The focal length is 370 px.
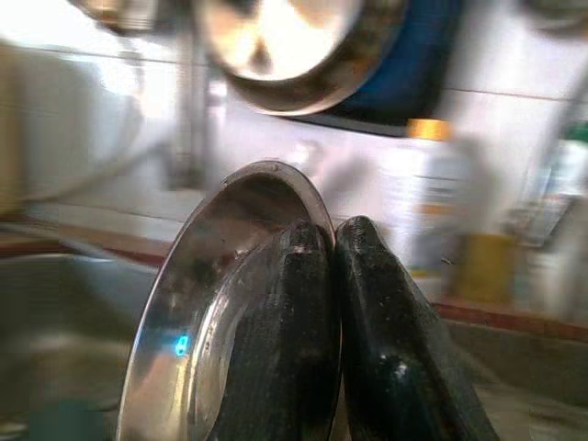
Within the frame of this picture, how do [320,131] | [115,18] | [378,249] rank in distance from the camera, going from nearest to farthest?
1. [378,249]
2. [115,18]
3. [320,131]

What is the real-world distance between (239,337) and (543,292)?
1.639 feet

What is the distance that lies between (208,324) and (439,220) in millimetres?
320

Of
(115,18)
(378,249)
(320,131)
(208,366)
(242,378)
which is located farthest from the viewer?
(320,131)

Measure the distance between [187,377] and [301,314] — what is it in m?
0.154

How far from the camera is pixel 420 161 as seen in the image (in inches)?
16.19

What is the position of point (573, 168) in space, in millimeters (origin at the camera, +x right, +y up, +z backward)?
(325, 52, -426)

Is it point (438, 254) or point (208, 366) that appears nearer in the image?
point (208, 366)

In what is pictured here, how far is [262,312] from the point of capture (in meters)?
0.065

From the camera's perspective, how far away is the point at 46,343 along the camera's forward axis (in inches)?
20.13

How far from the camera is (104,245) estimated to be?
53.6 cm

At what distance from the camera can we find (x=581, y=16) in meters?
0.418

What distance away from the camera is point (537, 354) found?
43.8 cm

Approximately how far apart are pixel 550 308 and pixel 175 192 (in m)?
0.525

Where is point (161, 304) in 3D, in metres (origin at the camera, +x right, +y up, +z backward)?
(-0.070, -0.049, -0.198)

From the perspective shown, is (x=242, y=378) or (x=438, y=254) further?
(x=438, y=254)

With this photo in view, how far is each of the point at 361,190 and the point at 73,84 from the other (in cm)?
46.2

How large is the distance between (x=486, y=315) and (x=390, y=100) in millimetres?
291

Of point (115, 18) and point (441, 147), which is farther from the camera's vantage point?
point (441, 147)

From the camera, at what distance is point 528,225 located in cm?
45.4

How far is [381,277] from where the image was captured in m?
0.070

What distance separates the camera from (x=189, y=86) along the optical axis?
517 mm

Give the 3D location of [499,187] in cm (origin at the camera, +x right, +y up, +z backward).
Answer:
(27.5, 3.5, -49.1)
